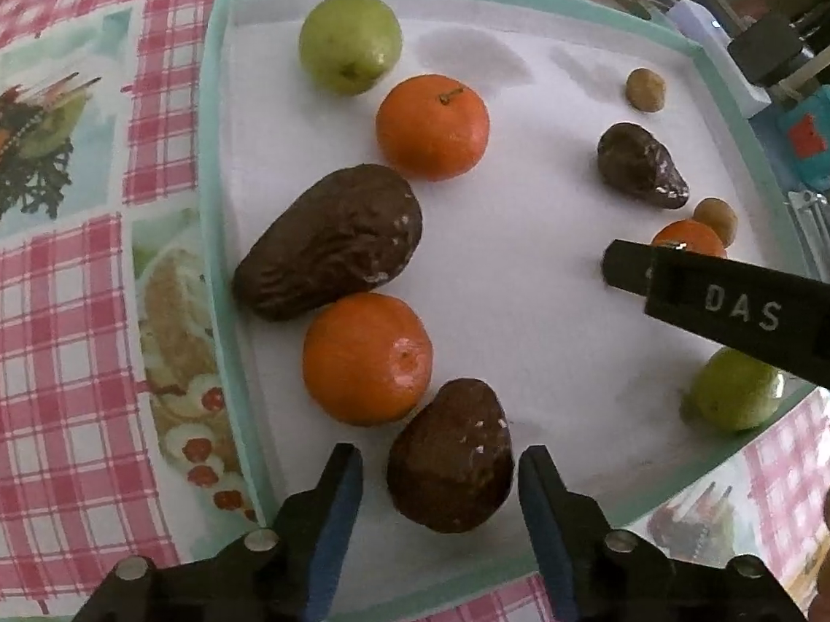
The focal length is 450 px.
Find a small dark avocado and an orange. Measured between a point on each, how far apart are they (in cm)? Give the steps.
Small dark avocado: pixel (451, 456), depth ~ 11.0 cm
Orange: pixel (367, 357), depth ~ 10.7 cm
Gap across the image ~ 3.2 cm
Depth gap = 11.0 - 10.7 = 0.3 cm
Distance = sqrt(gap across the image**2 + depth gap**2) = sqrt(3.2**2 + 0.3**2) = 3.2 cm
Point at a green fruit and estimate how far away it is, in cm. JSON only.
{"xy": [350, 44], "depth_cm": 12.3}
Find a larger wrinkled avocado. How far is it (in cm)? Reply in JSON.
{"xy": [330, 244], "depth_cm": 11.0}
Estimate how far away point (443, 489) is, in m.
0.108
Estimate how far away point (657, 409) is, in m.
0.169
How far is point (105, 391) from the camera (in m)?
0.109
